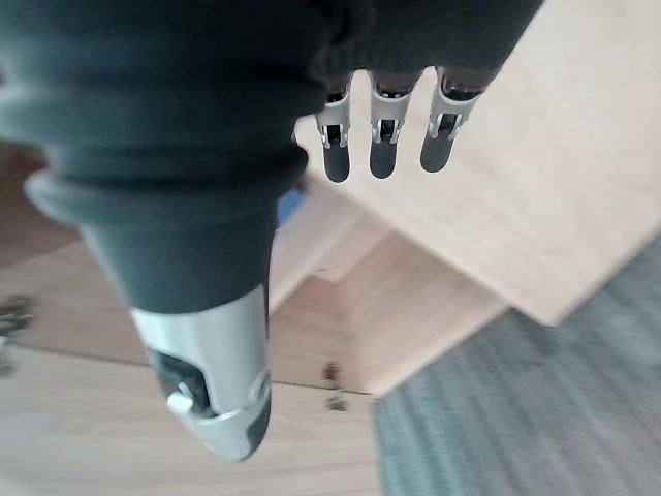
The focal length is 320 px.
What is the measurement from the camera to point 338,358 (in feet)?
2.215

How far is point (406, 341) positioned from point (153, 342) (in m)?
0.648

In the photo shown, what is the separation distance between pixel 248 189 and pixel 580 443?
0.607m

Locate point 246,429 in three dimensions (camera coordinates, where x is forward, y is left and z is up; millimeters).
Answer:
(86, 18, -43)

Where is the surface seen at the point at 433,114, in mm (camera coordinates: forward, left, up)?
(144, -52, 66)

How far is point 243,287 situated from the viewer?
6.6 cm

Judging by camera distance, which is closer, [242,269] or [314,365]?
[242,269]

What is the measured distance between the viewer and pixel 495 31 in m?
0.074

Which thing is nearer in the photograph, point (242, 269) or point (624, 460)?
point (242, 269)

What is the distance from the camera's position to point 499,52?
8.2cm

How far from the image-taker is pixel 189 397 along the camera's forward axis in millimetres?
75

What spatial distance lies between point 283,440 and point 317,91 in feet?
1.746

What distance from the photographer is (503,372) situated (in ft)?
1.803

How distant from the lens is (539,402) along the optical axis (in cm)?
49.9

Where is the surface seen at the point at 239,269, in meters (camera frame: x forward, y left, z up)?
(0.063, 0.015, -0.001)

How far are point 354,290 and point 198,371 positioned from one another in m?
0.710

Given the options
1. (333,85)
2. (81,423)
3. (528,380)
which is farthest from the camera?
(528,380)

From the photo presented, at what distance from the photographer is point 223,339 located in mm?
69

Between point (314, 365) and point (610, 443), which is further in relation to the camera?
point (314, 365)

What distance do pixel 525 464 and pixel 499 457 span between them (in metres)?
0.041

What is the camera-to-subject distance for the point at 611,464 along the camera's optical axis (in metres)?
0.418

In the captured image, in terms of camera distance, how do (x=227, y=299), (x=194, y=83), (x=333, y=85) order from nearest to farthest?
(x=194, y=83) < (x=227, y=299) < (x=333, y=85)
